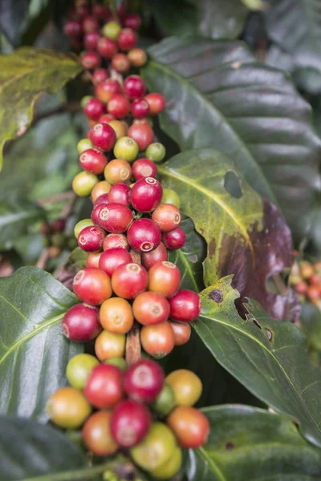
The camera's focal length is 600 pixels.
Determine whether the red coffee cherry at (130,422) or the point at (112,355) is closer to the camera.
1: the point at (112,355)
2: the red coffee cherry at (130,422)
2: the red coffee cherry at (130,422)
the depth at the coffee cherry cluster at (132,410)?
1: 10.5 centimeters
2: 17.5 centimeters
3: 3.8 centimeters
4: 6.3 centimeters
2: 17.5 centimeters
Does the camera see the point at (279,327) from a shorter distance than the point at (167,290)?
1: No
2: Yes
1: No
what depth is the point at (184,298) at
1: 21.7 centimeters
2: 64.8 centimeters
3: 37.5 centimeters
1: 21.7 centimeters
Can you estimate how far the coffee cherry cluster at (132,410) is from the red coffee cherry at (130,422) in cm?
0.4 centimeters
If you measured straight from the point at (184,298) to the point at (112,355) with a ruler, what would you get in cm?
3.3 centimeters
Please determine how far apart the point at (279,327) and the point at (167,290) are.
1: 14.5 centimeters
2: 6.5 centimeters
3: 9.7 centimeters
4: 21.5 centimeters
2: 6.5 centimeters
